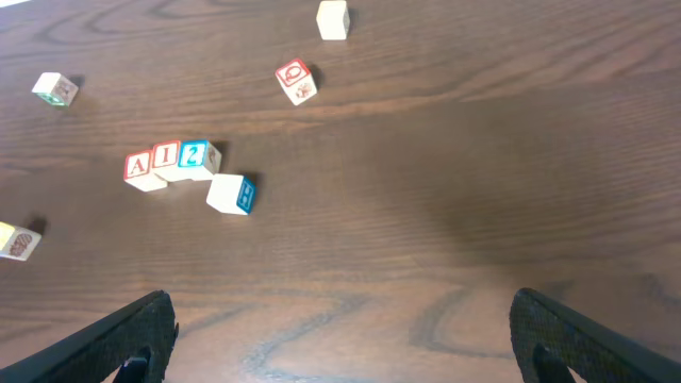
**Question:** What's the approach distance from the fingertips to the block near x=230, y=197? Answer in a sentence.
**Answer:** Projected onto the approach axis, the distance from the fingertips to the block near x=230, y=197 comes to 21.3 cm.

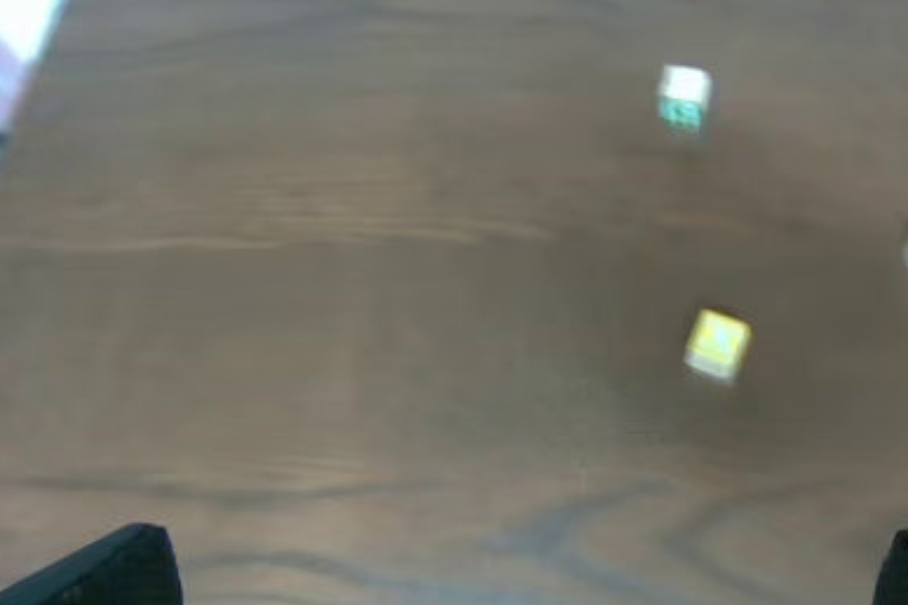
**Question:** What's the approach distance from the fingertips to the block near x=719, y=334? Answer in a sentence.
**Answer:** Projected onto the approach axis, the distance from the fingertips to the block near x=719, y=334 comes to 36.3 cm.

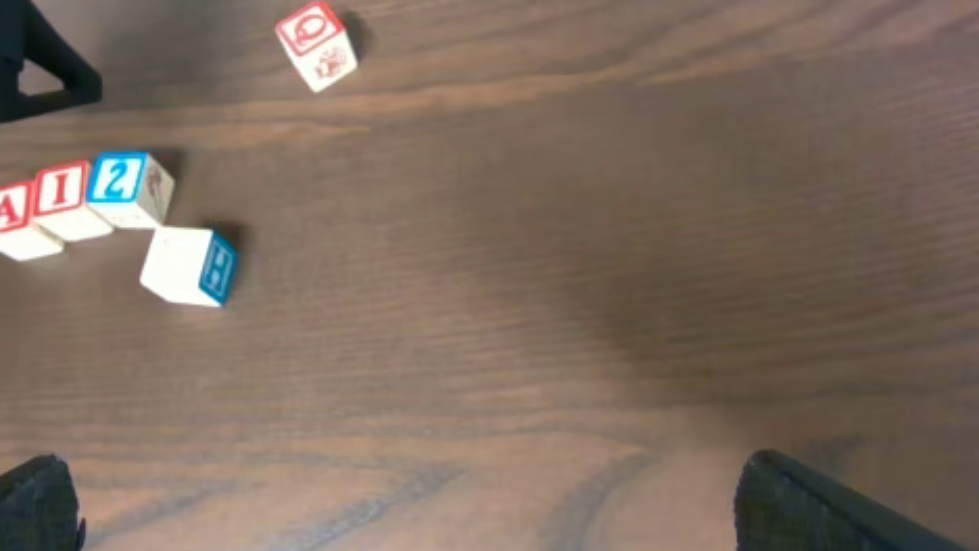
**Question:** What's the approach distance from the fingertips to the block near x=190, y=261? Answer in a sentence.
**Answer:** Projected onto the approach axis, the distance from the fingertips to the block near x=190, y=261 comes to 21.6 cm.

